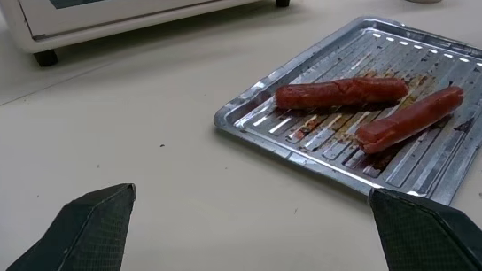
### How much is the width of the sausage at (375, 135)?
My estimate is 1.6cm.

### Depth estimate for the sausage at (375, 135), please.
The depth is 20.7cm.

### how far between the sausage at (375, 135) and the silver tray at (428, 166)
I'd say 3.5cm.

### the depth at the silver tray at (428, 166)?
20.1cm from the camera.

